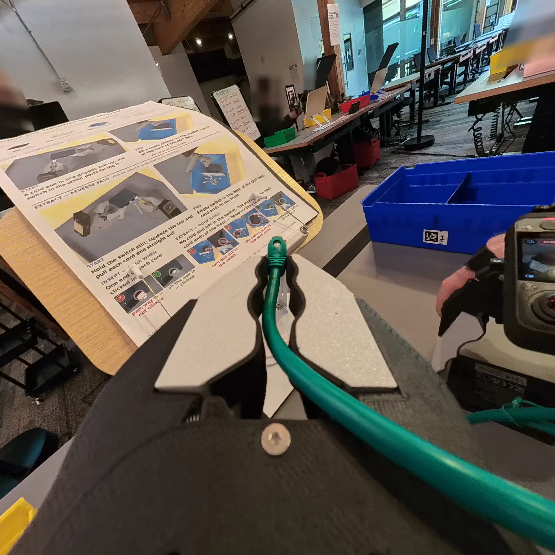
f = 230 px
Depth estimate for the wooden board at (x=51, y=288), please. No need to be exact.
227 mm
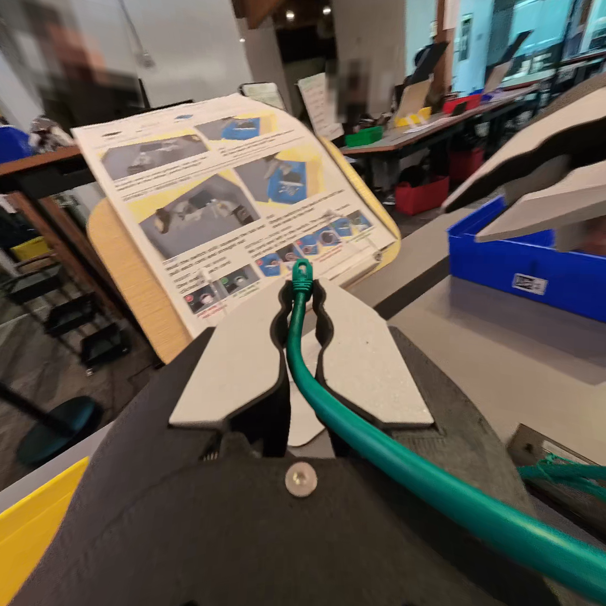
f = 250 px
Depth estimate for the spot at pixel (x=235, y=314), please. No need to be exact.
100 mm
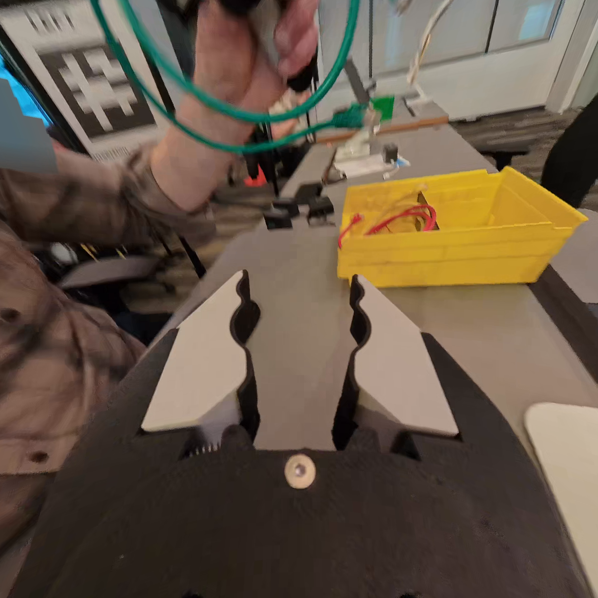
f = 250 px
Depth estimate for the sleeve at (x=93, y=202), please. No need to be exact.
356 mm
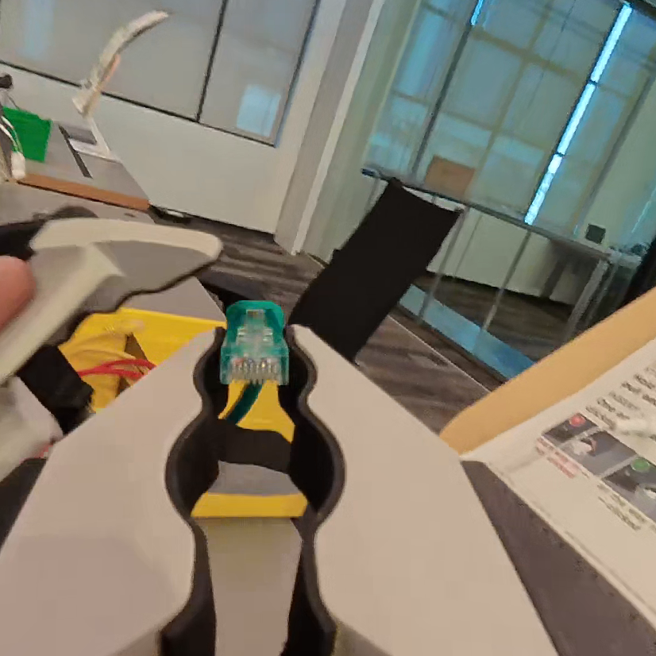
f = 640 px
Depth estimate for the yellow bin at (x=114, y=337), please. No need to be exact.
600 mm
